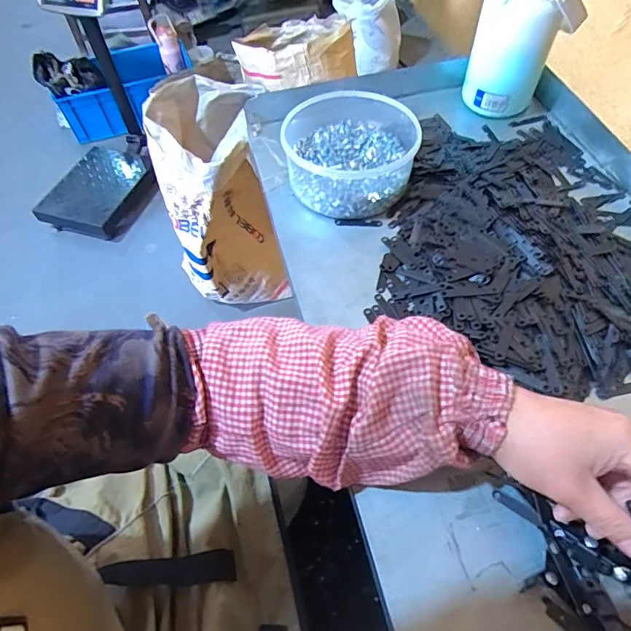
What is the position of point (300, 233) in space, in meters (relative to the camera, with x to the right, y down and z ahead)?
(-0.017, -0.091, 0.492)

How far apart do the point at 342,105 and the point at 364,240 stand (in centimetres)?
17.5

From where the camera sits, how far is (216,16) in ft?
8.020

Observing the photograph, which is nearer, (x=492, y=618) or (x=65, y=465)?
(x=65, y=465)

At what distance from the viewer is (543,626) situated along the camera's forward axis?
11.42 inches

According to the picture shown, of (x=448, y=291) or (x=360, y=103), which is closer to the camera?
(x=448, y=291)

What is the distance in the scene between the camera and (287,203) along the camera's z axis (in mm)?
521

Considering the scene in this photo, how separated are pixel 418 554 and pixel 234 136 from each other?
3.384 ft

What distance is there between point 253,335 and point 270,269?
109.5 cm

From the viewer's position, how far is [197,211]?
3.555 feet

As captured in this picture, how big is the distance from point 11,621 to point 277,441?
0.169 meters

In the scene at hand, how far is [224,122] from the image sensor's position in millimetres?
1208

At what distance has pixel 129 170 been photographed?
1751 mm

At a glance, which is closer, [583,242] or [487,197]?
[583,242]

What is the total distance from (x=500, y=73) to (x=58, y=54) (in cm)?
241.4

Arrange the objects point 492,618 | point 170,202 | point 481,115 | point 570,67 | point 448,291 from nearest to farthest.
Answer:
point 492,618, point 448,291, point 481,115, point 170,202, point 570,67

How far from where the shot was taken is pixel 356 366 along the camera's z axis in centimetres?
30.5

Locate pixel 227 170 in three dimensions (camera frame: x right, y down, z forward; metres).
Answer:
(-0.200, -0.330, 1.014)

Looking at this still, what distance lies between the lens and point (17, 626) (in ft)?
0.727

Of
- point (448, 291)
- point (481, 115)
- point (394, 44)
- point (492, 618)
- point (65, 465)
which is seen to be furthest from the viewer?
point (394, 44)

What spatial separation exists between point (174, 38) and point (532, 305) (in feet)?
7.282

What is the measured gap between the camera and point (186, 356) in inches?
12.53

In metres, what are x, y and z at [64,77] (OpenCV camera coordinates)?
(-0.998, -0.946, 1.765)
